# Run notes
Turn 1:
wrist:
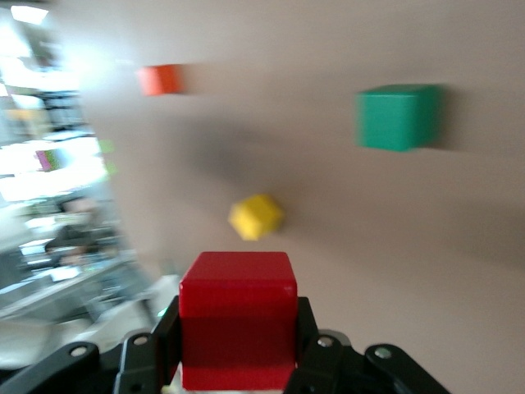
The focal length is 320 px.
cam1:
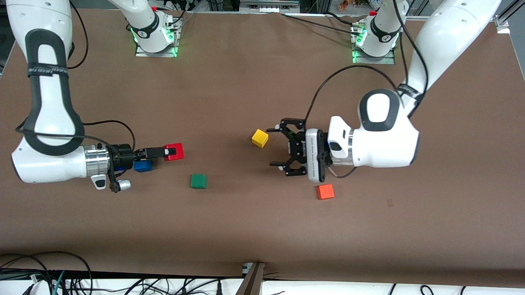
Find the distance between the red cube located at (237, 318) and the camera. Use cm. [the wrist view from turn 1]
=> 13.4 cm
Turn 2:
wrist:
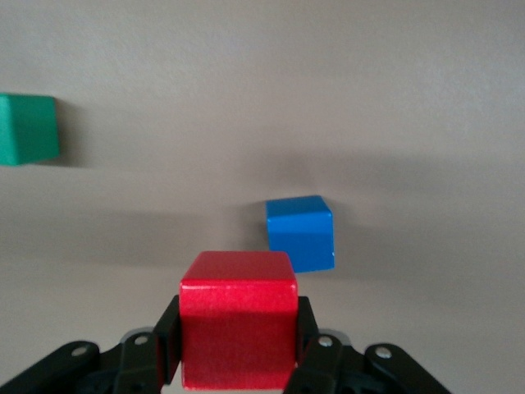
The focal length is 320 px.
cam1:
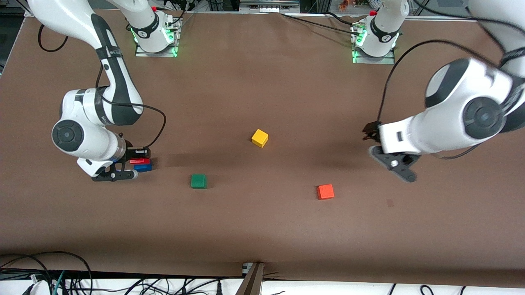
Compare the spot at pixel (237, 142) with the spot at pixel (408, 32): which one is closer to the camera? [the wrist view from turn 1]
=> the spot at pixel (408, 32)
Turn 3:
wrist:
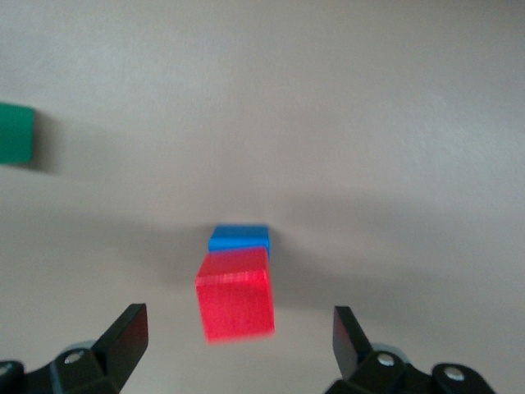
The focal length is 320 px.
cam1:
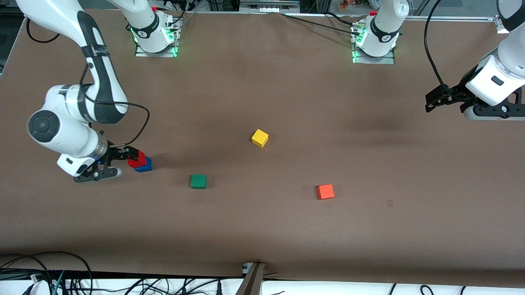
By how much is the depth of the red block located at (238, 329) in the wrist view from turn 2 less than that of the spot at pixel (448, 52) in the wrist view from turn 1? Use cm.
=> 12.2 cm
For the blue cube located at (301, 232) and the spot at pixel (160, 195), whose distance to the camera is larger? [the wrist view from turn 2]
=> the spot at pixel (160, 195)
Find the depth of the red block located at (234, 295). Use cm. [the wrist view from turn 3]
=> 20.1 cm
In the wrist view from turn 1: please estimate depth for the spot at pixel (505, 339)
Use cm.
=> 30.4 cm
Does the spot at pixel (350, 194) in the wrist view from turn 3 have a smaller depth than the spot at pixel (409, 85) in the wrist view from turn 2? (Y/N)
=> N
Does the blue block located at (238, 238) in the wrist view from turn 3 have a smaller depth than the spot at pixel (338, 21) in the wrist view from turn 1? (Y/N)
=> Y
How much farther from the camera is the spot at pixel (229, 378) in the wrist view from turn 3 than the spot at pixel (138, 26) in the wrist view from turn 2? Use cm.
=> 8.9 cm
